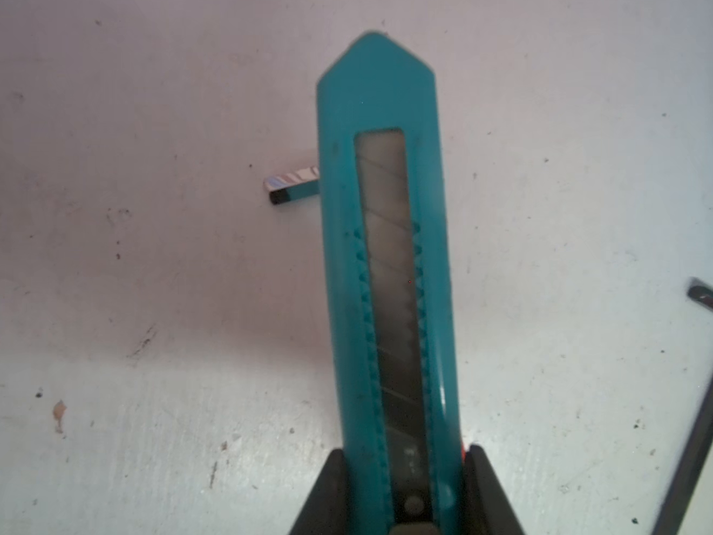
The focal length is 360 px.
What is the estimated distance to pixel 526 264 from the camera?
159mm

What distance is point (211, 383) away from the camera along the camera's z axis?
147 mm

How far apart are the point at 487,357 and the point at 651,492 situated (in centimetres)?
12.5

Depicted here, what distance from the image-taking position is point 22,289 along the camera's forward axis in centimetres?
13.7

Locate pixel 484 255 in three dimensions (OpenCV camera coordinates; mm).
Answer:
(58, -5, 156)

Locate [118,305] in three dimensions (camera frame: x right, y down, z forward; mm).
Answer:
(-85, 13, 141)

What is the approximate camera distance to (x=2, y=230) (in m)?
0.14

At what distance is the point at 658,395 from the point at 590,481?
56 millimetres

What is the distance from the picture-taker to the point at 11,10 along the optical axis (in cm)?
13.1

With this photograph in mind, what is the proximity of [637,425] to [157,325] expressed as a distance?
22.8 centimetres

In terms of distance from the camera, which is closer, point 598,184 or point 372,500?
point 372,500

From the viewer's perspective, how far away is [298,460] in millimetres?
153

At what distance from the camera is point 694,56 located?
16.1 centimetres

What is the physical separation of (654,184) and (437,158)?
0.535 ft

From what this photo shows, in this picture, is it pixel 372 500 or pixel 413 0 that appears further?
pixel 413 0

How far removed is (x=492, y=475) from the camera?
68mm
